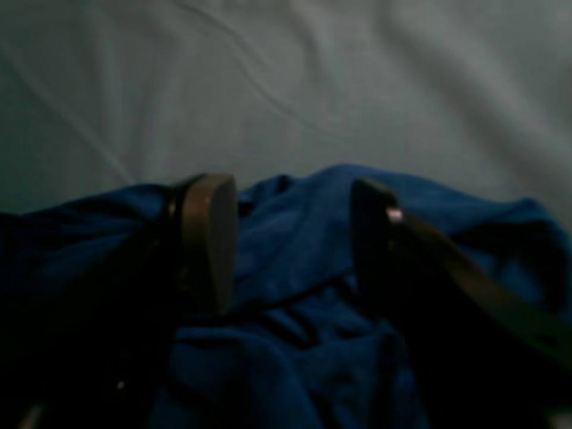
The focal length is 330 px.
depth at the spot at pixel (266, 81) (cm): 25.9
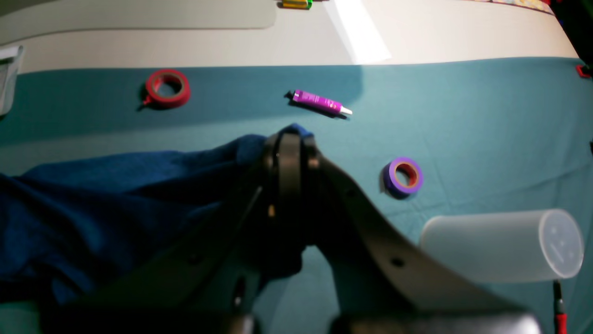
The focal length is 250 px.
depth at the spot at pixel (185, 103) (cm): 32.0
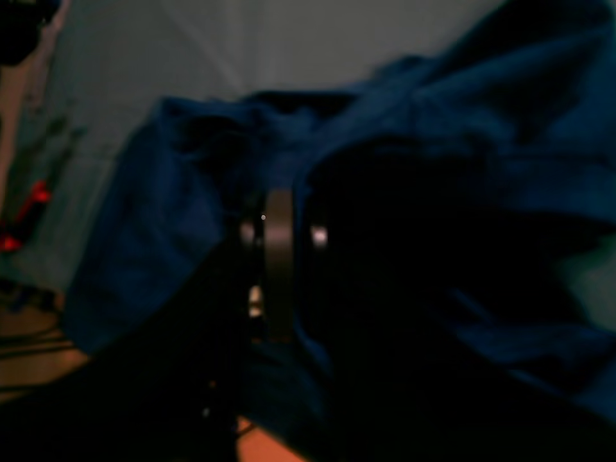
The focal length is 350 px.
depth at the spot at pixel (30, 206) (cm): 49.7
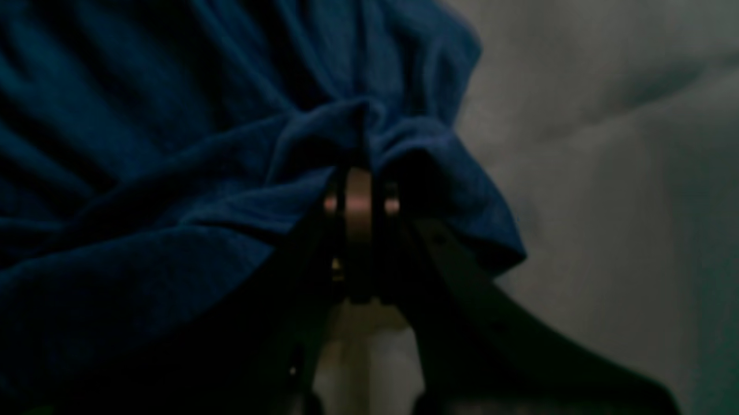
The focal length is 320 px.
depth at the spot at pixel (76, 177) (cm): 12.3
